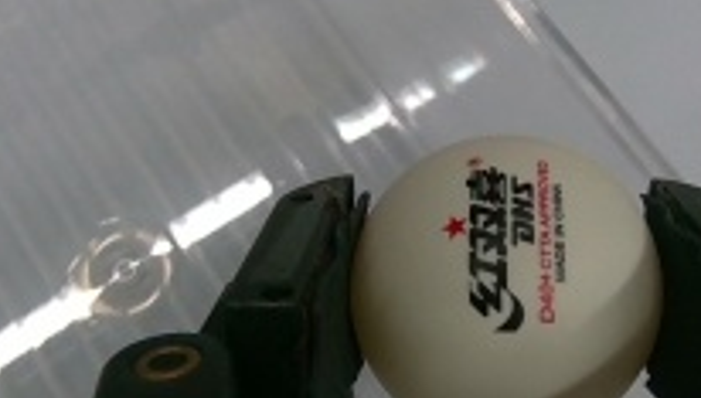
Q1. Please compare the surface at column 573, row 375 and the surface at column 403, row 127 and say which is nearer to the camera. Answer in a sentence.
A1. Between the surface at column 573, row 375 and the surface at column 403, row 127, the one more in the foreground is the surface at column 573, row 375.

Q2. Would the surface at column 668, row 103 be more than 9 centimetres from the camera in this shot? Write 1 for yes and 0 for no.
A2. 1

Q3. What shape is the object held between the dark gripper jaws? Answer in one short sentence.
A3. It is round, like a sphere.

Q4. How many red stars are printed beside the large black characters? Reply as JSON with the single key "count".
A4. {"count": 1}

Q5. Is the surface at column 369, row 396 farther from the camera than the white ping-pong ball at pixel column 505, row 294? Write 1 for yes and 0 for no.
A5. 1

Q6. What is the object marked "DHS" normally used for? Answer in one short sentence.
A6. It is used for playing table tennis.

